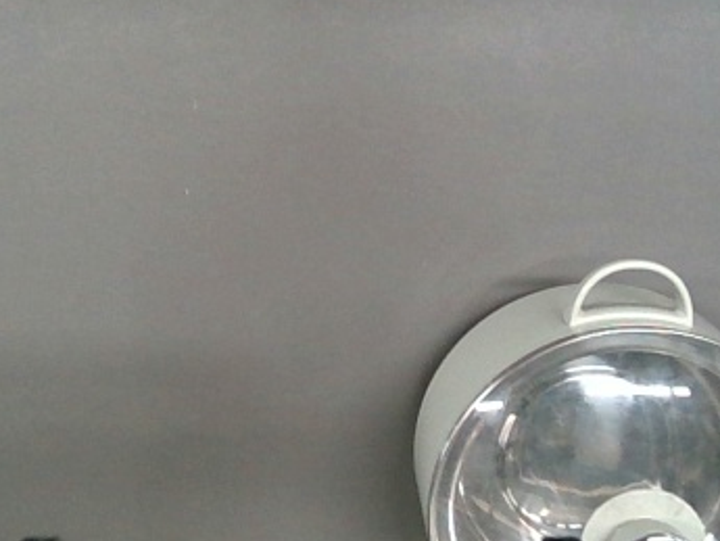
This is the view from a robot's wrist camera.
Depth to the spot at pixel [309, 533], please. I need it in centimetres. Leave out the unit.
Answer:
62.9
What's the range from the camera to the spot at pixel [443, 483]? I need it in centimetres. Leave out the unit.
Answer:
49.6
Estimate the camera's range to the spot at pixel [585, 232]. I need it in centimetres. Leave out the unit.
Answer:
58.3
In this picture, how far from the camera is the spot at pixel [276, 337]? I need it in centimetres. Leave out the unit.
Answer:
60.1
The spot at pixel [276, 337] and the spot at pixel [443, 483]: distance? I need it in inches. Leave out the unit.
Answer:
6.9
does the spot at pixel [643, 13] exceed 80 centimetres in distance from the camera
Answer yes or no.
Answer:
no
